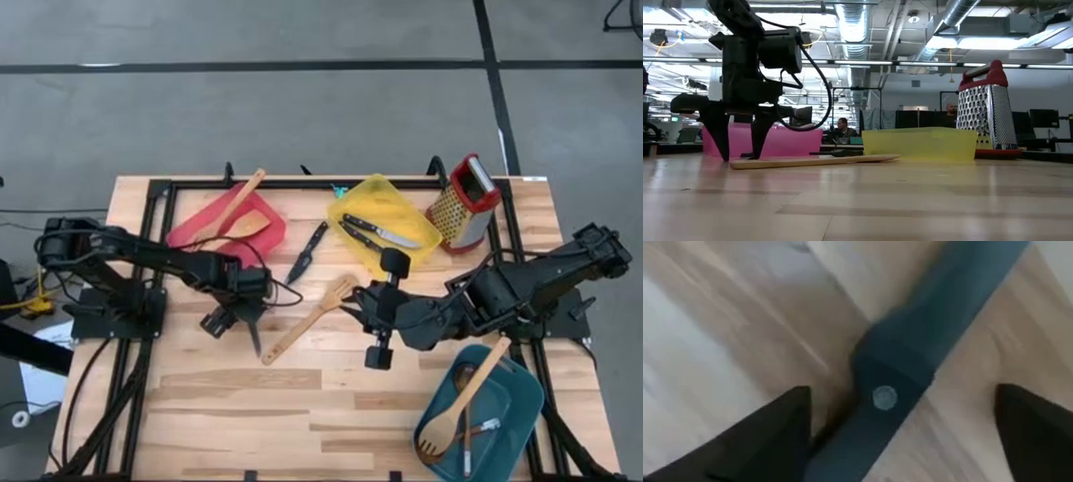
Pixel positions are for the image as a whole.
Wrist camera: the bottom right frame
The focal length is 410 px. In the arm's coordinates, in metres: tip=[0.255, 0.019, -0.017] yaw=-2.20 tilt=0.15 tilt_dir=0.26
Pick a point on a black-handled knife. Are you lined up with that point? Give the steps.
Black-handled knife: at (974, 291)
Spot straight below the gripper: (910, 405)
Gap right in the image: about 0.013 m
Gap up in the image: about 0.031 m
Image right, in the arm's axes = (cos(yaw), sin(yaw)) = (cos(-2.20), sin(-2.20)) = (-0.589, -0.808)
Image up, in the arm's axes = (-sin(yaw), cos(yaw)) = (0.808, -0.589)
Move = gap right * image right + gap up * image up = 0.013 * (-0.589, -0.808) + 0.031 * (0.808, -0.589) = (0.017, -0.029) m
New position = tip + move = (0.255, 0.019) + (0.017, -0.029) = (0.272, -0.010) m
Length of the move = sqrt(0.017^2 + (-0.029)^2) = 0.034 m
Lined up (within 0.02 m)? 0.034 >= 0.02, so no
